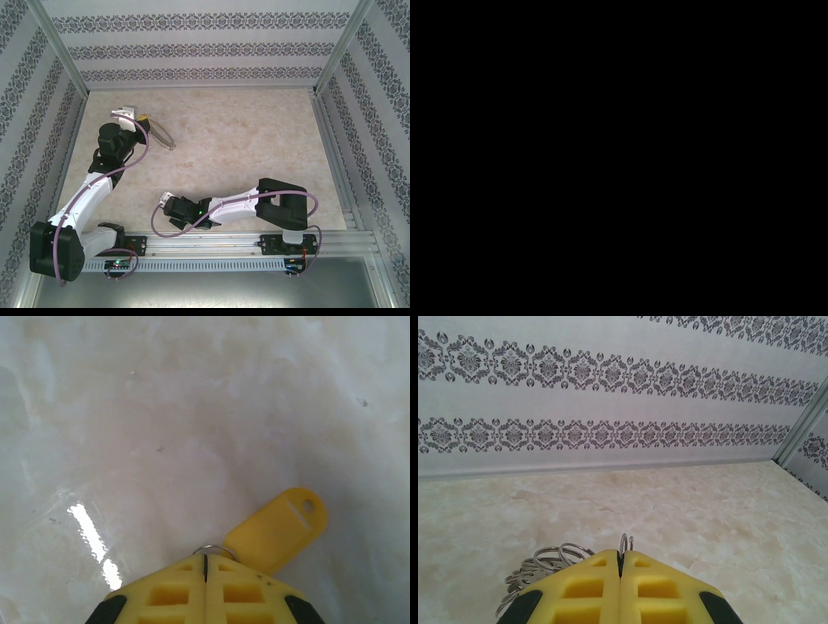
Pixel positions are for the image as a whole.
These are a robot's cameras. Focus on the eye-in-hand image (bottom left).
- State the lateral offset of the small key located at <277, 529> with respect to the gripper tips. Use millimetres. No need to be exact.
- Right by 29 mm.
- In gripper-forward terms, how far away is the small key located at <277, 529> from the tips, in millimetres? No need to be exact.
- 12 mm.
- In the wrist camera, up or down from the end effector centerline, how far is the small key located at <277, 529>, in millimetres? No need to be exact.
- Up by 8 mm.
